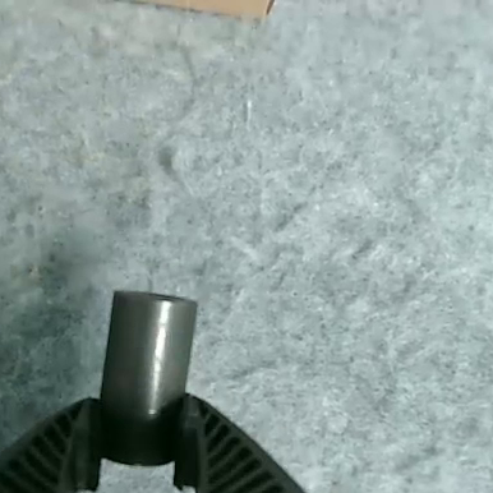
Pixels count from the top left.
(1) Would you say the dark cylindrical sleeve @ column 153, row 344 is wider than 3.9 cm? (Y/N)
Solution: N
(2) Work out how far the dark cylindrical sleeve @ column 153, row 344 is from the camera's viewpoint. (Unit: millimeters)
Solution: Maybe 121 mm.
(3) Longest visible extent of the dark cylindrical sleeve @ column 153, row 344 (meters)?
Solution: 0.037 m end to end.
